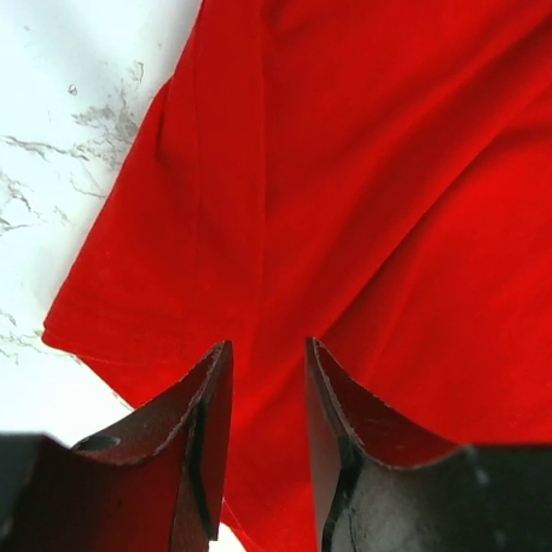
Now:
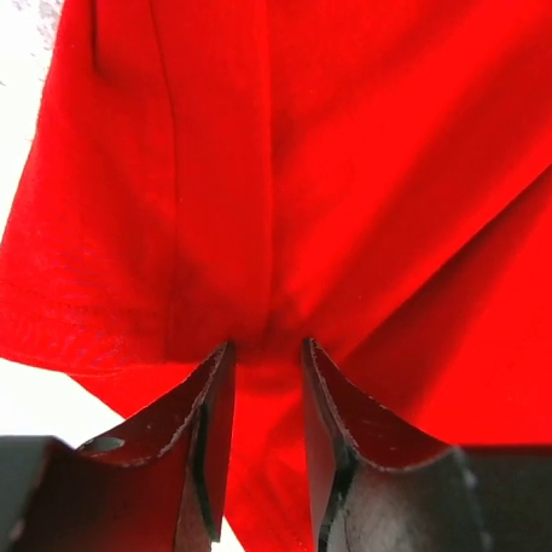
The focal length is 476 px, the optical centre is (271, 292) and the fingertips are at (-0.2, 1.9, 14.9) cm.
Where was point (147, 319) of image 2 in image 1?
[171, 323]
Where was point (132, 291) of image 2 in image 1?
[162, 302]
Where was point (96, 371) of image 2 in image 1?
[129, 361]
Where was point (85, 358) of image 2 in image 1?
[122, 350]
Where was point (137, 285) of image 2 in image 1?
[161, 298]
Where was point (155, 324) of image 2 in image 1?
[175, 328]
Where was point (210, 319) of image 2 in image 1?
[210, 327]
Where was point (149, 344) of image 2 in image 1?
[169, 344]
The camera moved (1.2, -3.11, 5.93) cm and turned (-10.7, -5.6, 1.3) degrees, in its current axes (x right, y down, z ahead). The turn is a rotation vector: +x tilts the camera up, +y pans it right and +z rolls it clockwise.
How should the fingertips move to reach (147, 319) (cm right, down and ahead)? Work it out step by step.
Match in image 1: (171, 323)
Lens distortion: small
With the camera's turn undone = (171, 323) rotated by (10.7, 5.6, -1.3) degrees = (218, 236)
Disparity in y = 236 - 319 = -83 px
Pixels from centre = 236 - 292 = -56 px
Depth = (focal length · move down - pixels from centre · move ahead) / disparity = (476 · (-3.11) - (-56) · 5.93) / (-83) = (-1480.36 - (-332.08)) / (-83) = -1148.28 / (-83) = 13.8 cm
Right of the camera = (x - centre x) · depth / focal length = (147 - 271) · 13.8 / 476 = -3.6 cm
Down from the camera = (y - centre y) · depth / focal length = (319 - 292) · 13.8 / 476 = 0.8 cm
From the fingertips = (right, down, depth) - fingertips = (-3.6, 0.8, 13.8) - (-0.2, 1.9, 14.9) = (-3.4, -1.1, -1.1) cm
Between the fingers? maybe
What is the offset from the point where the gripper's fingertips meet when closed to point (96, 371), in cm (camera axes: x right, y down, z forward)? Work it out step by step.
Match in image 1: (129, 361)
Lens distortion: small
With the camera's turn undone = (129, 361) rotated by (10.7, 5.6, -1.3) degrees = (180, 274)
Disparity in y = 274 - 371 = -97 px
Pixels from centre = 274 - 292 = -18 px
Depth = (focal length · move down - pixels from centre · move ahead) / disparity = (476 · (-3.11) - (-18) · 5.93) / (-97) = (-1480.36 - (-106.74)) / (-97) = -1373.62 / (-97) = 14.2 cm
Right of the camera = (x - centre x) · depth / focal length = (96 - 271) · 14.2 / 476 = -5.2 cm
Down from the camera = (y - centre y) · depth / focal length = (371 - 292) · 14.2 / 476 = 2.4 cm
From the fingertips = (right, down, depth) - fingertips = (-5.2, 2.4, 14.2) - (-0.2, 1.9, 14.9) = (-5.0, 0.5, -0.7) cm
Between the fingers? no
